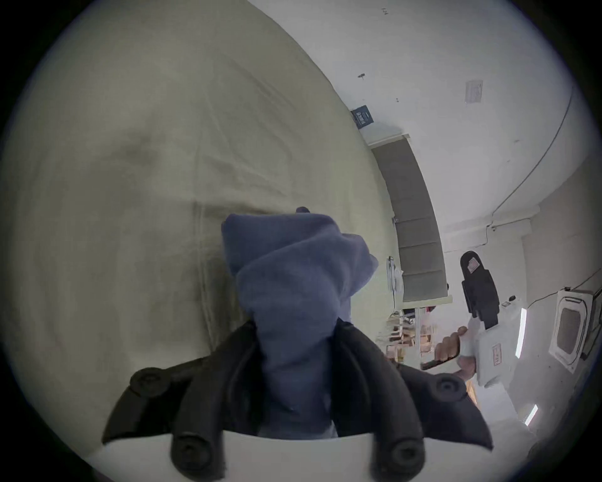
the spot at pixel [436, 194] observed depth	2016 mm
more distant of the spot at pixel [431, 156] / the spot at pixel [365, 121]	the spot at pixel [431, 156]
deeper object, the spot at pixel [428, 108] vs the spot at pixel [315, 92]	the spot at pixel [428, 108]
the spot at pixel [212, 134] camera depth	107 mm
